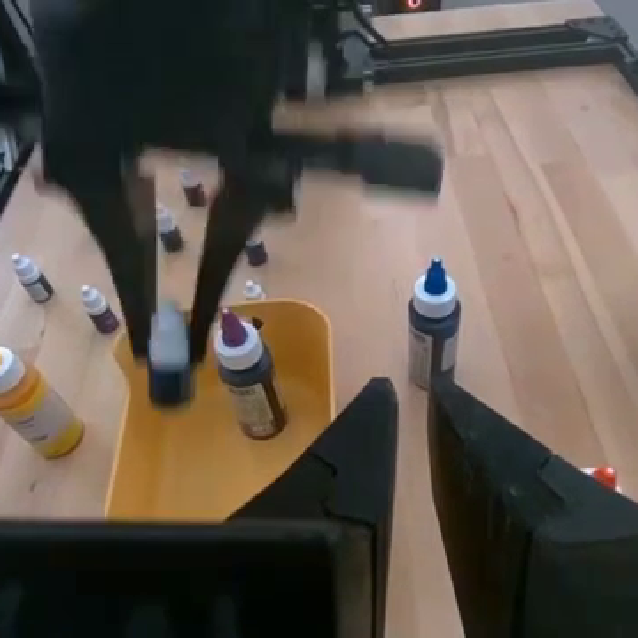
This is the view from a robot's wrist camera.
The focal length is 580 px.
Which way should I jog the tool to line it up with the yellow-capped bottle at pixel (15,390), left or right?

Left

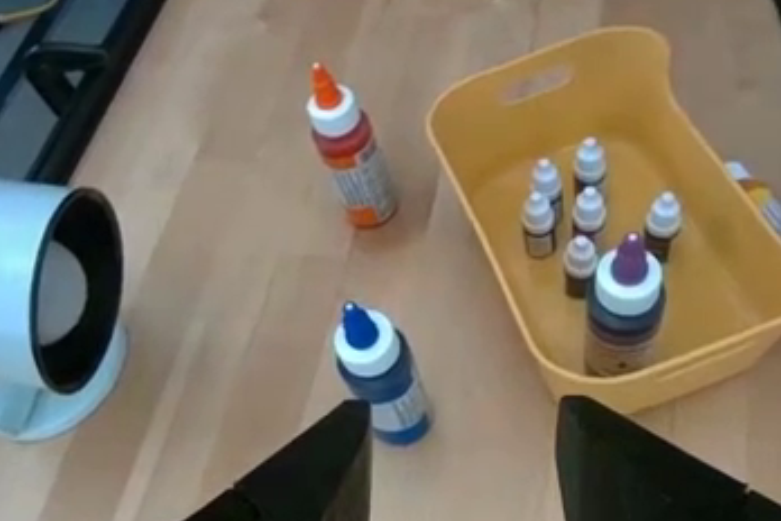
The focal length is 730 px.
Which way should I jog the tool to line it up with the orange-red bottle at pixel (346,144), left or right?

Left

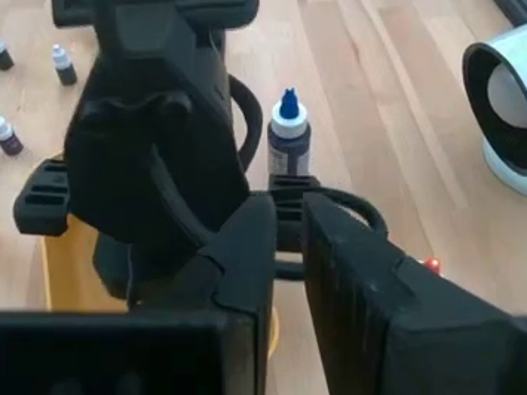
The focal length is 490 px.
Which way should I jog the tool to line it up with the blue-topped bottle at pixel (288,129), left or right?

Right

